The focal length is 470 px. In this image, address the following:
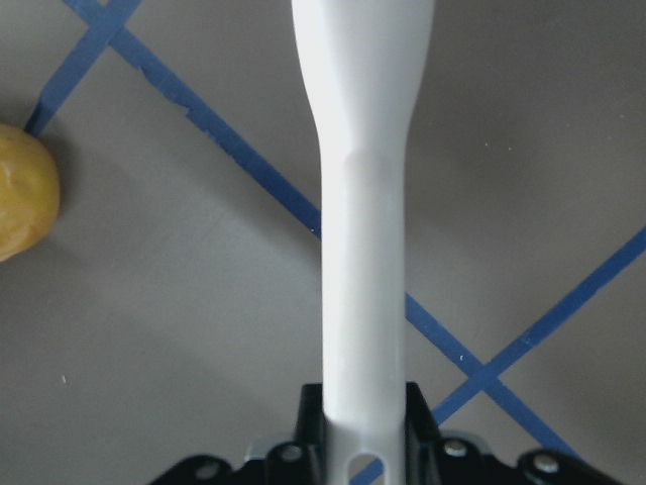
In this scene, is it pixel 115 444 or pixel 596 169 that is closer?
pixel 596 169

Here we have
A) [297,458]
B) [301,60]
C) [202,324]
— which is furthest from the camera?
[202,324]

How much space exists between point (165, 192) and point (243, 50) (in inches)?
2.85

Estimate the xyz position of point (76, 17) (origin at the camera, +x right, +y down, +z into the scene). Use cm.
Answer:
(-10.5, -9.2, 19.2)

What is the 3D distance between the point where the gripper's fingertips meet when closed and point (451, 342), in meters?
0.09

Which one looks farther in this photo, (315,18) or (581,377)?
(581,377)

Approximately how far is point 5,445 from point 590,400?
0.32m

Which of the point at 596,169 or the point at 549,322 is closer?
the point at 596,169

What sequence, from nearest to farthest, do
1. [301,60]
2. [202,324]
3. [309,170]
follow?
1. [301,60]
2. [309,170]
3. [202,324]

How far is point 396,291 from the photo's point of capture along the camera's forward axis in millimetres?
128

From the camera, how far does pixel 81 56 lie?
0.646 ft

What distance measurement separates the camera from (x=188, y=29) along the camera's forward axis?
19.5 cm

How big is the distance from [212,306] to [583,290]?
0.18 meters

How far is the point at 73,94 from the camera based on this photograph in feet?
0.66

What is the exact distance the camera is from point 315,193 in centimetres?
21.5

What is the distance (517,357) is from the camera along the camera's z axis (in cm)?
24.0

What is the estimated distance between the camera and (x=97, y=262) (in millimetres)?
223

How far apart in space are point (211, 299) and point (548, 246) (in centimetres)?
16.5

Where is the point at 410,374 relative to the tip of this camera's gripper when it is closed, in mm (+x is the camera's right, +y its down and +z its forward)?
(31, 10, 83)

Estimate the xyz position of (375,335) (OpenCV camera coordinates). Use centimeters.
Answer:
(1.3, 2.6, 12.6)

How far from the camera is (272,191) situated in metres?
0.21

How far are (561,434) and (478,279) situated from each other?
0.345ft

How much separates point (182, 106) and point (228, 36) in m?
0.04

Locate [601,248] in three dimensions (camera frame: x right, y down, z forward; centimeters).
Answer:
(13.1, 0.4, 22.4)

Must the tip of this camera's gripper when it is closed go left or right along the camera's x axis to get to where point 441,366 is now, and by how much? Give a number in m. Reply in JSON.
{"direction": "right", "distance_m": 0.047}

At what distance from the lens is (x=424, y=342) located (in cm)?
23.8

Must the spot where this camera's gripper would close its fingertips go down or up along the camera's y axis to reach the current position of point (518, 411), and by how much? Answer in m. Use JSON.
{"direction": "down", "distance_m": 0.033}
